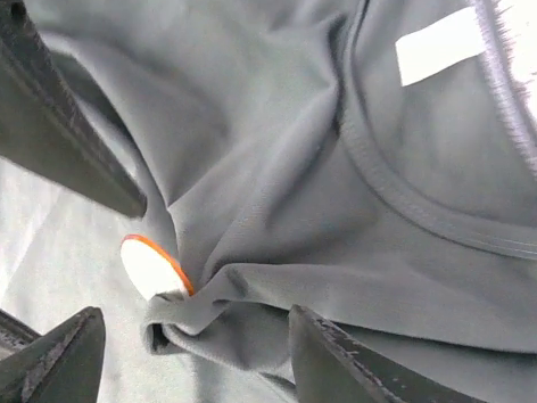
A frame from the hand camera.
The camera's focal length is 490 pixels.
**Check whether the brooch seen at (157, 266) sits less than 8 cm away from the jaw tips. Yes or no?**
Yes

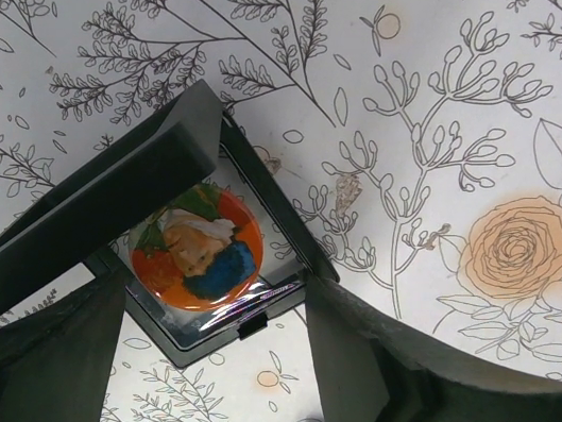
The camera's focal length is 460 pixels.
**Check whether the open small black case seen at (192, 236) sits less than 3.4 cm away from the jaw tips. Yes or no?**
Yes

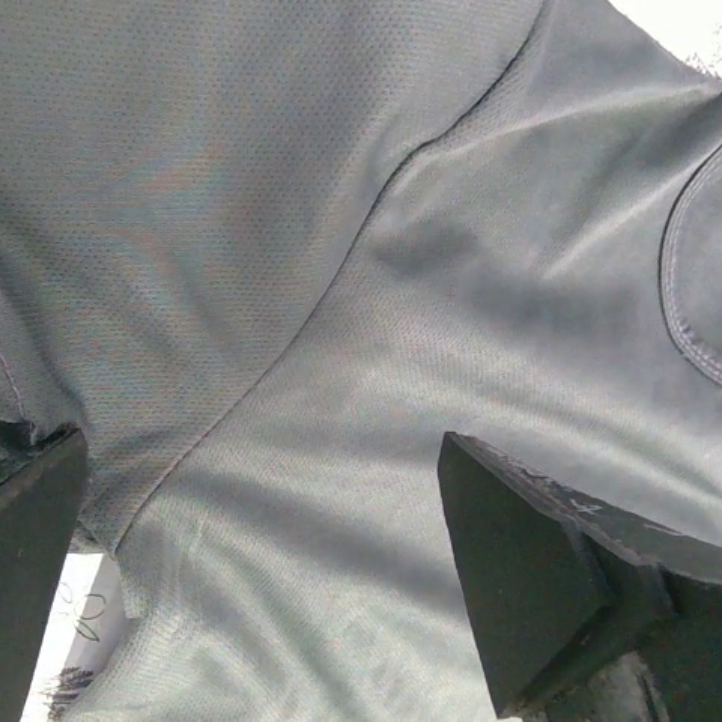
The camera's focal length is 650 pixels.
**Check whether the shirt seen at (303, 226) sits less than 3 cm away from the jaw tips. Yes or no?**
No

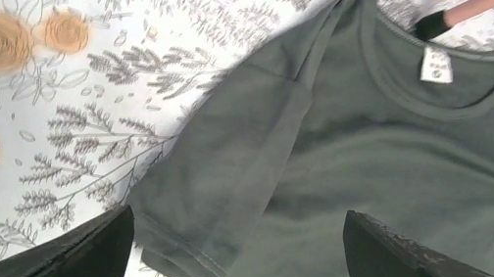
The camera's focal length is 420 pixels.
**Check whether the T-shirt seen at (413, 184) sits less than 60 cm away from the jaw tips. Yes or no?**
Yes

